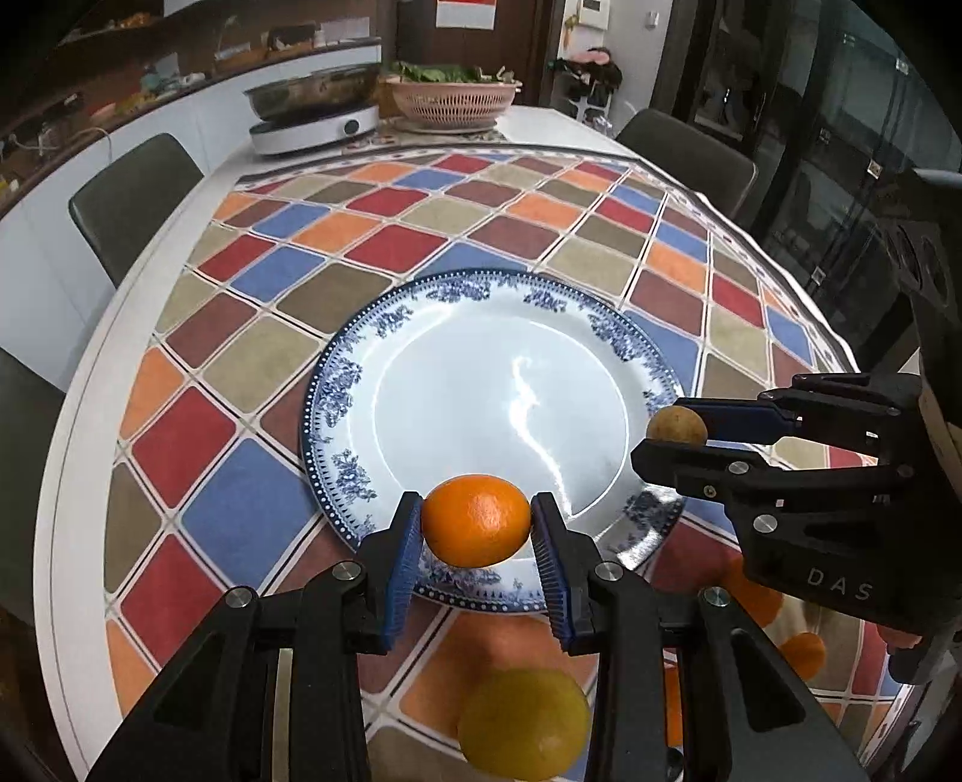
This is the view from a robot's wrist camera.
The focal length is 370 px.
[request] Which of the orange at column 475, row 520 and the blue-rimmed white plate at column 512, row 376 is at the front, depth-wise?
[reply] The closer one is the orange.
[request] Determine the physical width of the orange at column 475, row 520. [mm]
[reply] I'd put it at 32mm.
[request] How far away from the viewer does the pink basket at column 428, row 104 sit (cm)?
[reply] Roughly 45cm.
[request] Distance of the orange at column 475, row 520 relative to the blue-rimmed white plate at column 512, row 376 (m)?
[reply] approx 0.13m
